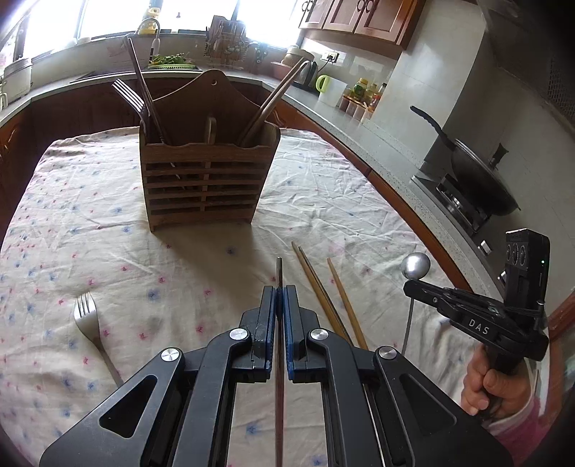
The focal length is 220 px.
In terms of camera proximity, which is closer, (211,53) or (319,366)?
(319,366)

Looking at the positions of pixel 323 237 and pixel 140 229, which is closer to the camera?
pixel 140 229

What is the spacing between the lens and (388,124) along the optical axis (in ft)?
2.635

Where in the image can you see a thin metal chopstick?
(279, 273)

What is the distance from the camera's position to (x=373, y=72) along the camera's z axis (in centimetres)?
99.5

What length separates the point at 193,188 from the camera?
23.7 centimetres

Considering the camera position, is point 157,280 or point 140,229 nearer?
point 157,280

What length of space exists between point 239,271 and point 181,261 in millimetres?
69

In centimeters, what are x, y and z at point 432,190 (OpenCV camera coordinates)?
(48.5, -14.1, 55.3)

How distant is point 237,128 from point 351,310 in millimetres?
271

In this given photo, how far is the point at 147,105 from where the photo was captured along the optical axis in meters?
0.176

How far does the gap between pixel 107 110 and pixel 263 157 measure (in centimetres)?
122.5

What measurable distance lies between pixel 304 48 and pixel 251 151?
2063mm

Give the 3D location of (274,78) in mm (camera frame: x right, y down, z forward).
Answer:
(-18, -1168, 1342)

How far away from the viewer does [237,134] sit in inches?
10.25

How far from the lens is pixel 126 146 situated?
35.6 cm

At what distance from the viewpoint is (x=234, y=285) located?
23.9 cm

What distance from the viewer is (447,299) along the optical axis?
6.23 inches
